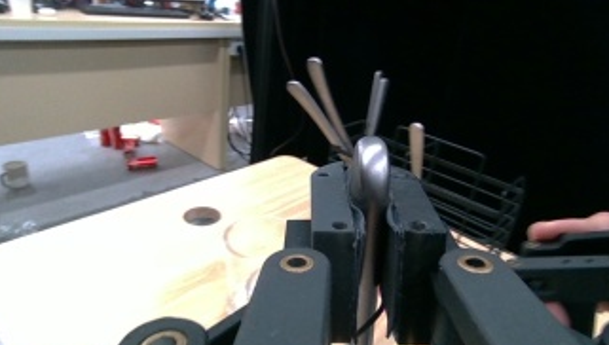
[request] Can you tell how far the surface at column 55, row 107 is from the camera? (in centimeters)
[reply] About 151.0 cm.
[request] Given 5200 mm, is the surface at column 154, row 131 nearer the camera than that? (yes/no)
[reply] yes
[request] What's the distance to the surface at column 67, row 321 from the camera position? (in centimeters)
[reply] 37.5 cm, roughly.
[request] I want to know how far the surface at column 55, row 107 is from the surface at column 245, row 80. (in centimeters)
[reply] Around 86.4 cm, point to point.
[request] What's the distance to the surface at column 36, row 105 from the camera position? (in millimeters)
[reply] I'd estimate 1460 mm.
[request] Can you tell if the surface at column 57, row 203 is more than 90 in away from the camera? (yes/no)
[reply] no
